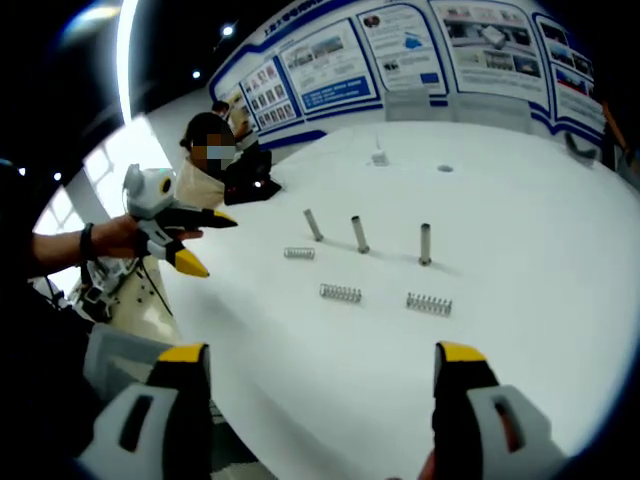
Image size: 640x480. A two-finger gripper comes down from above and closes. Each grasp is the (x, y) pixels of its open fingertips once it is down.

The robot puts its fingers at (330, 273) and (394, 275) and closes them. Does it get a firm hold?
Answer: No

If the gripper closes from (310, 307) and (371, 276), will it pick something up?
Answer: No

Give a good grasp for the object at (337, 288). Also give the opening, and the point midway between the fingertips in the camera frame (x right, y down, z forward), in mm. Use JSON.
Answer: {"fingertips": [[310, 289], [375, 295]], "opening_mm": 87, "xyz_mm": [22, 55, 255]}

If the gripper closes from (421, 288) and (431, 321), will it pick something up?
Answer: No

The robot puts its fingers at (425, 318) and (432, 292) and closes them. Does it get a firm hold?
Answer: Yes

